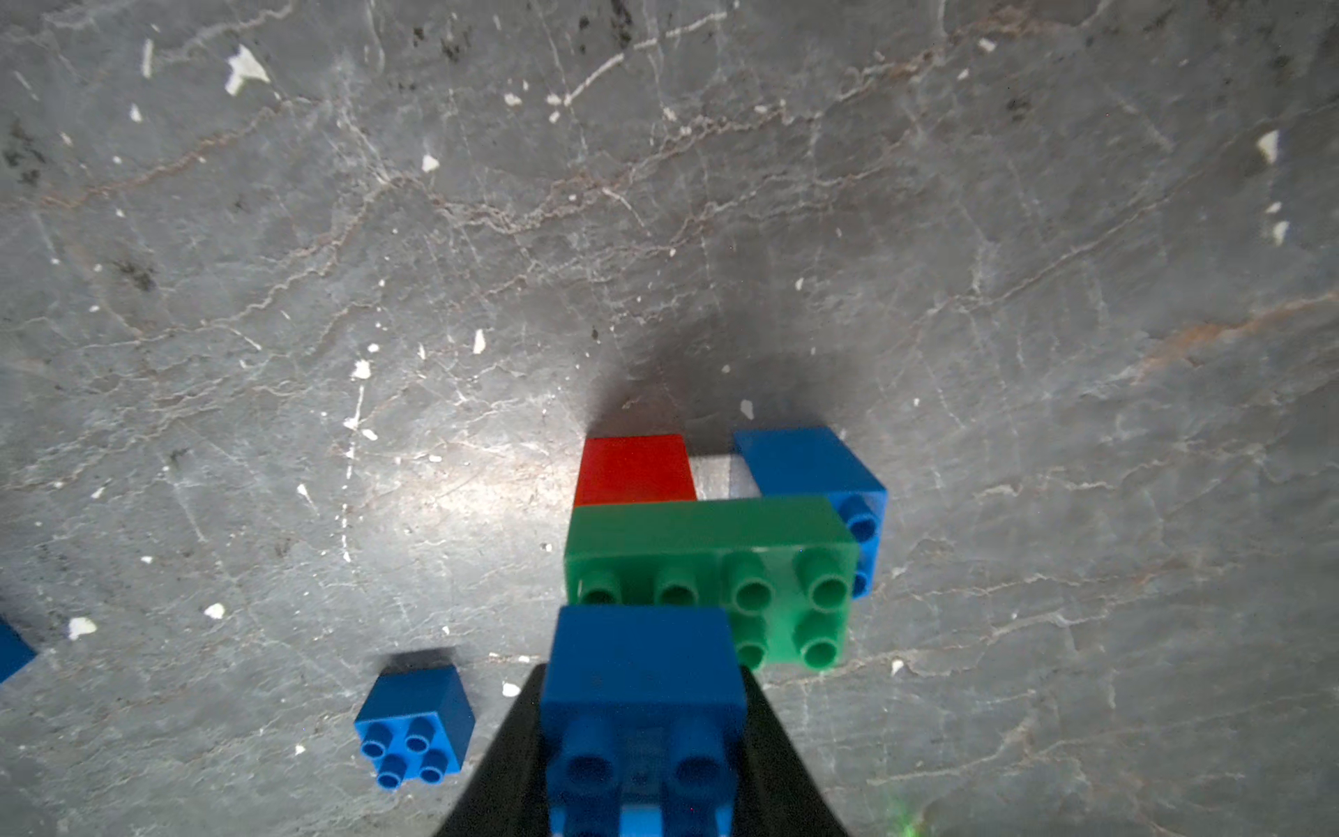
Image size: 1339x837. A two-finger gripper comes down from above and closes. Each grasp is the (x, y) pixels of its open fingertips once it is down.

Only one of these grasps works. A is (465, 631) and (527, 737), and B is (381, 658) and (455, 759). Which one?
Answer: B

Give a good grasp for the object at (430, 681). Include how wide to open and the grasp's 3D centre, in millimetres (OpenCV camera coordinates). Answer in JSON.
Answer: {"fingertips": [[337, 700], [505, 712]], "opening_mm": 65, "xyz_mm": [-88, 106, 186]}

